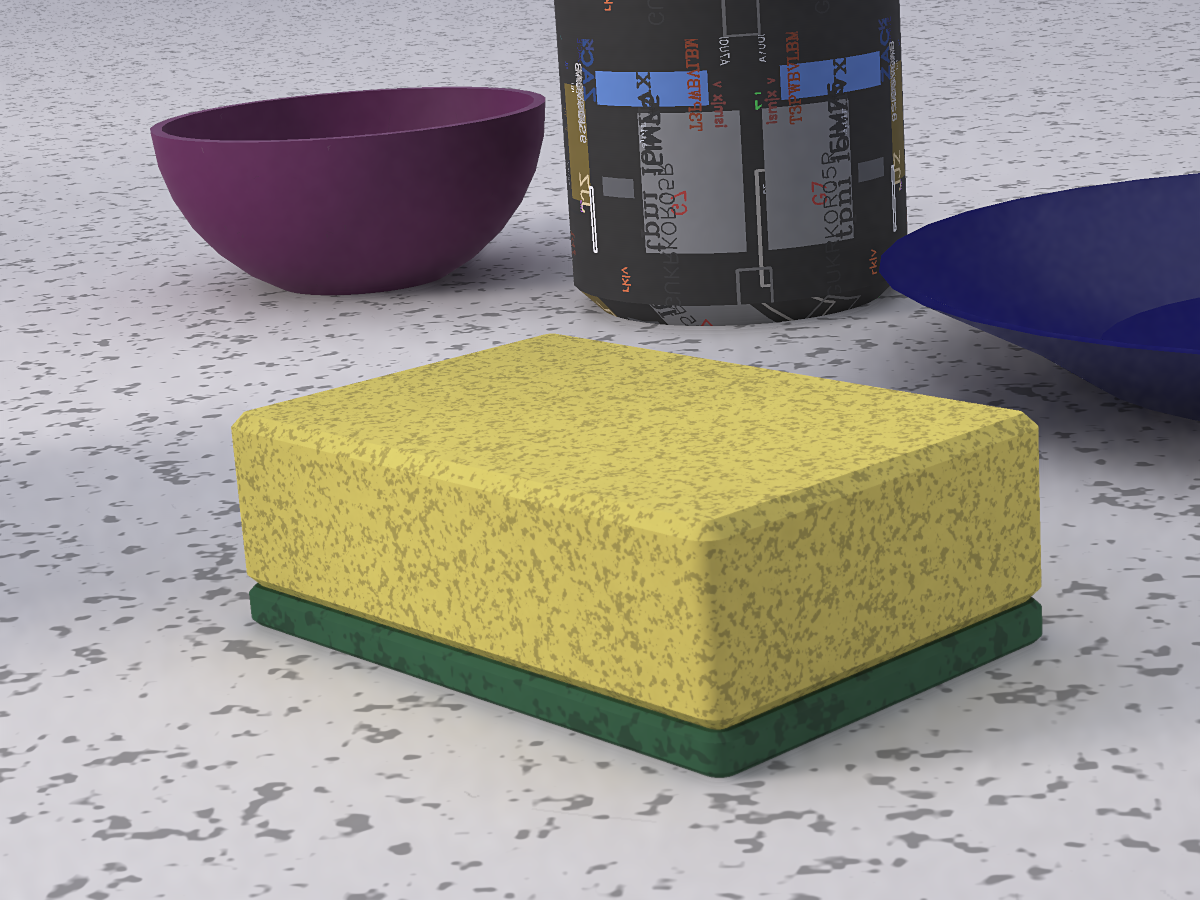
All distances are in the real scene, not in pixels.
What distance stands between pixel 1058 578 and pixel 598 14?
0.223m

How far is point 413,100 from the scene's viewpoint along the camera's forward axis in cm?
67.9

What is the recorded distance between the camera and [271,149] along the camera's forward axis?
23.13 inches

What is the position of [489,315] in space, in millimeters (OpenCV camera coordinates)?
(-26, -32, 587)

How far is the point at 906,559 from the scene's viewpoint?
31.9 centimetres

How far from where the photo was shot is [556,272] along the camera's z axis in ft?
2.082

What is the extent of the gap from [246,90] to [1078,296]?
0.658 meters

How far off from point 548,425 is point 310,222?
263 mm

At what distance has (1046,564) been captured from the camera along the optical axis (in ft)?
1.233

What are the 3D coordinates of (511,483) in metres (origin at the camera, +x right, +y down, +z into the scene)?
(-0.012, 0.004, 0.320)

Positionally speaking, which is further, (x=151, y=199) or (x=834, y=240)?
(x=151, y=199)

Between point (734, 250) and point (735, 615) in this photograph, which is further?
point (734, 250)

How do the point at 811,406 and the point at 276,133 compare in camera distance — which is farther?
the point at 276,133

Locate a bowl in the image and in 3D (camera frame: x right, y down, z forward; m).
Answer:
(354, 184), at (-0.059, -0.064, 0.589)

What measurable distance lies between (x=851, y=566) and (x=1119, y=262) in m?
0.252

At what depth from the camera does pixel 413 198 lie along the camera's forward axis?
595 mm

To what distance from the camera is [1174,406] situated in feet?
1.468

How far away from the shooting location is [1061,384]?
484 mm
